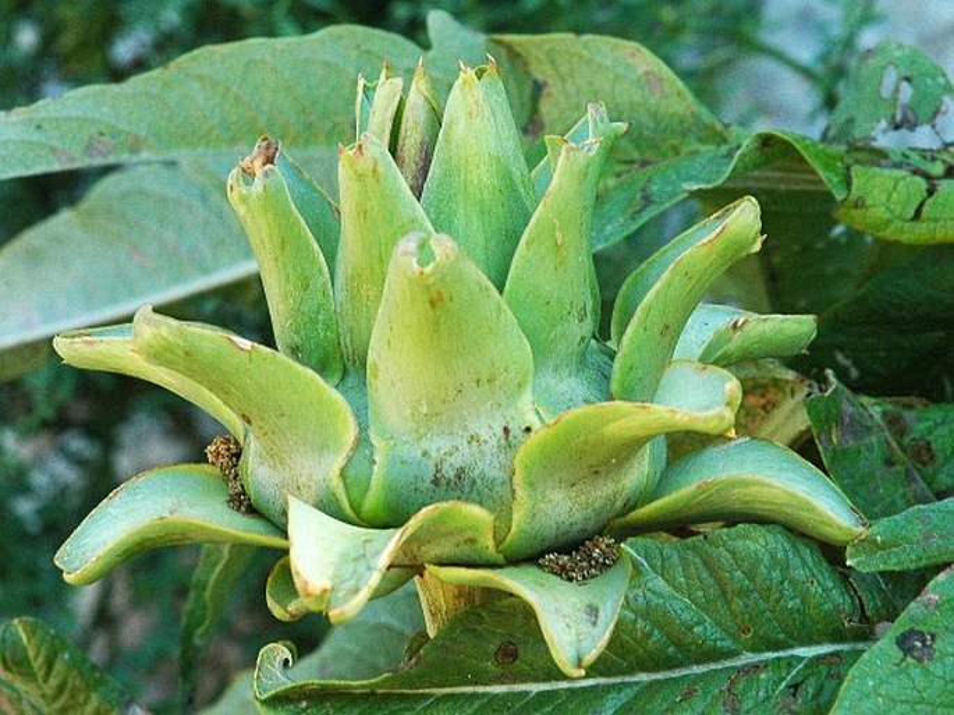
From the image, the width of the artichoke is estimated at 4.3 inches.
